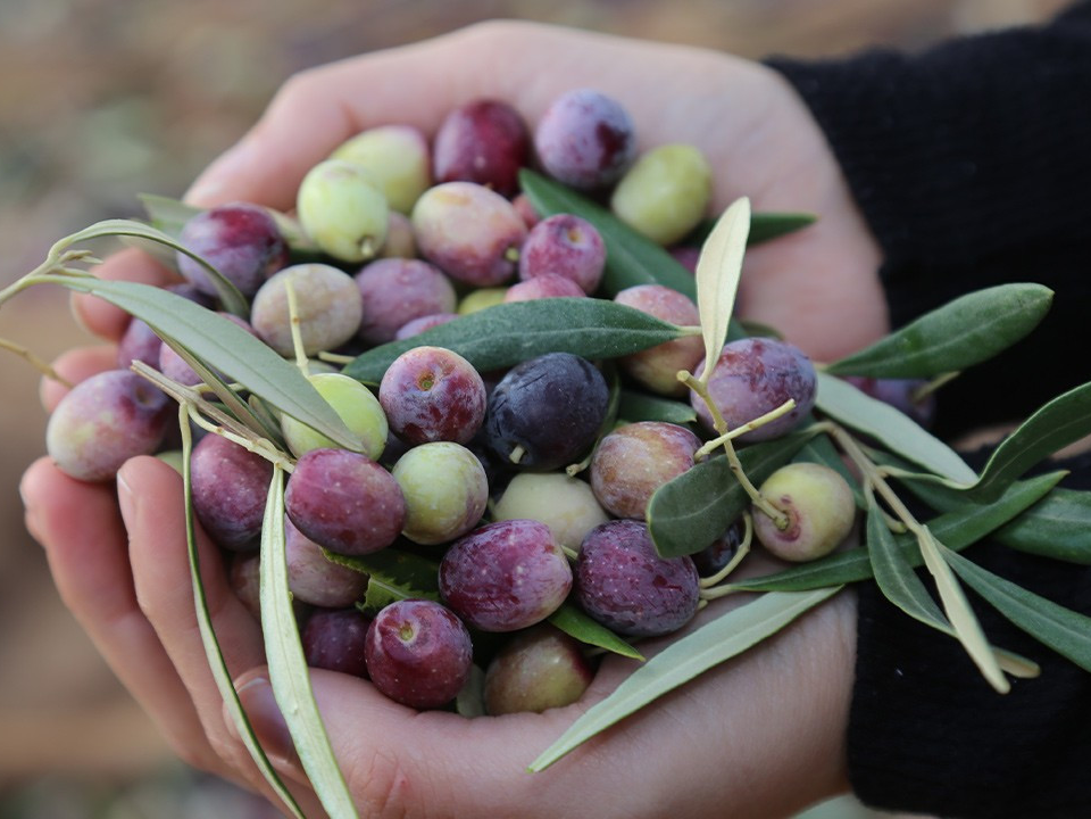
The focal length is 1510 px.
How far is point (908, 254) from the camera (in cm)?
32.8
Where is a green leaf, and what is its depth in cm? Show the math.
Location: (211, 638)
Opposite edges: (180, 405), (293, 813)
Size in the image = √((293 − 180)² + (813 − 405)²) = 423 px
Physical size ≈ 6.3 cm
Distance from the camera = focal length × physical size ÷ size in the image = 1510 × 6.3 ÷ 423 = 22.5 cm
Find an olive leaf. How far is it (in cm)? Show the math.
Location: (531, 334)
Opposite edges: (344, 369), (682, 331)
Size in the image = √((682 − 344)² + (369 − 331)²) = 340 px
Physical size ≈ 5.7 cm
Distance from the camera = focal length × physical size ÷ size in the image = 1510 × 5.7 ÷ 340 = 25.3 cm
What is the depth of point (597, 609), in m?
0.24
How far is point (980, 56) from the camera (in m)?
0.36
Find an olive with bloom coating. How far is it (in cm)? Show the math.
Location: (506, 576)
Opposite edges: (438, 586), (567, 565)
Size in the image = √((567 − 438)² + (586 − 565)²) = 131 px
Physical size ≈ 2.0 cm
Distance from the camera = focal length × physical size ÷ size in the image = 1510 × 2.0 ÷ 131 = 23.1 cm
